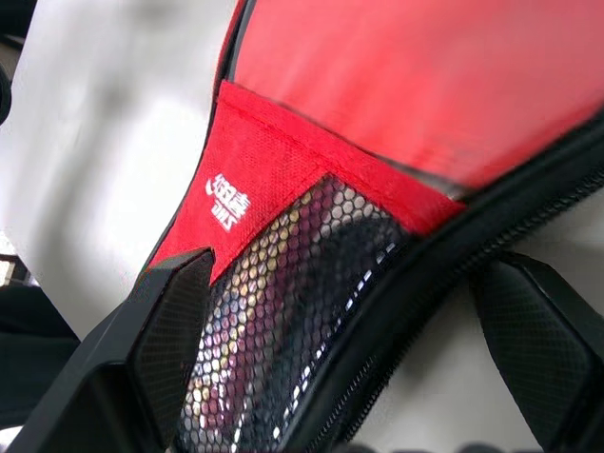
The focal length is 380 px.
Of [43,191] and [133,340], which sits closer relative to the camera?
[133,340]

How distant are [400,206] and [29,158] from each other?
0.41 metres

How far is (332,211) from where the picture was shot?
10.4 cm

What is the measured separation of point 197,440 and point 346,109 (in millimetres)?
114

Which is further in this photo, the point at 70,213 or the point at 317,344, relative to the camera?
the point at 70,213

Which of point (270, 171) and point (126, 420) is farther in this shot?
point (270, 171)

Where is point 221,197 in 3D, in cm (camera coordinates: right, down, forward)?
(-3.0, -1.1, 14.0)

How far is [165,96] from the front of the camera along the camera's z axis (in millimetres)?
236

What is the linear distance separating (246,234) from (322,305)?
38 mm

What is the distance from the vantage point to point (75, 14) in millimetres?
350

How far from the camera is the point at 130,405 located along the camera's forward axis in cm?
6.0

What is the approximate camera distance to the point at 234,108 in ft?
0.48

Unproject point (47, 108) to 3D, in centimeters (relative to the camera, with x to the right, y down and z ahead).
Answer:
(-24.8, -11.4, 35.8)

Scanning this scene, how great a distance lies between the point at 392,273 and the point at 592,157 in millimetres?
46

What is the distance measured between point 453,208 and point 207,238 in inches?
3.56

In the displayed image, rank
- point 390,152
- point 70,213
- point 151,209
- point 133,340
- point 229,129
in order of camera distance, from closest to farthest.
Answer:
1. point 133,340
2. point 390,152
3. point 229,129
4. point 151,209
5. point 70,213

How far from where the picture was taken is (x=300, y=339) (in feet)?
0.34

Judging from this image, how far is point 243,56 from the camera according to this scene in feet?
0.51

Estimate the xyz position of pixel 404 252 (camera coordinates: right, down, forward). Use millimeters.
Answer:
(24, 6, 87)

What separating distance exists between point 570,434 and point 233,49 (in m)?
0.17

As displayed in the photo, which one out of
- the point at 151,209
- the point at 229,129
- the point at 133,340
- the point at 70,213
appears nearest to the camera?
the point at 133,340

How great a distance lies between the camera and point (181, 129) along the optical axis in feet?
0.71

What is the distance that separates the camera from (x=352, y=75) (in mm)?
113
